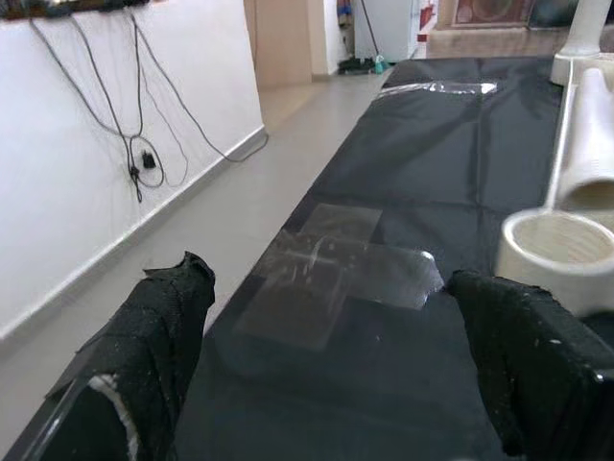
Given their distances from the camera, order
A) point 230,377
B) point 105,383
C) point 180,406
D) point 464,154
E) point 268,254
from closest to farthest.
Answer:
point 105,383, point 180,406, point 230,377, point 268,254, point 464,154

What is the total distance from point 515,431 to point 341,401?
12.5 centimetres

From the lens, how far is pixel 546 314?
0.224 ft

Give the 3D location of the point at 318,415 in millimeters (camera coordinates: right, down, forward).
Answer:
(5, 87, 184)

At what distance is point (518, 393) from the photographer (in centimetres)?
7.4

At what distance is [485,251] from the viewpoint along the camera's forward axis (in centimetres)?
27.5

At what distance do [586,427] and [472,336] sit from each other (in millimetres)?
35

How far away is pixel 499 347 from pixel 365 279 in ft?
0.590

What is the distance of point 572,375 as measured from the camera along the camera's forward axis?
0.061 metres

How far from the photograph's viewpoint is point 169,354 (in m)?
0.073

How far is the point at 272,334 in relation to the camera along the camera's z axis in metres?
0.228

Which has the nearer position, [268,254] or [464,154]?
[268,254]

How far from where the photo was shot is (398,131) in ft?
1.514

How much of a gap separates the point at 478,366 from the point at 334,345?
13.3 centimetres

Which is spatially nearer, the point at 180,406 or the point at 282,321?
the point at 180,406

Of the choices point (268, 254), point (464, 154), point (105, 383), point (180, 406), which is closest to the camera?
point (105, 383)

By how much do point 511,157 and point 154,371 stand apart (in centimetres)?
41.1

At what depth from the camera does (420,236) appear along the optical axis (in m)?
0.295

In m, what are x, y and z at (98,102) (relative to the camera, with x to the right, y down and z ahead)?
(-0.735, -0.454, 1.353)

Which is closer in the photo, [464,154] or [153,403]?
[153,403]

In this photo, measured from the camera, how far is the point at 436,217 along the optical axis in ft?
1.034

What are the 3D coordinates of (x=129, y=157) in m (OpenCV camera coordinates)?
(-0.694, -0.291, 1.510)

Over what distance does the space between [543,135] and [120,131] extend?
1.434 m
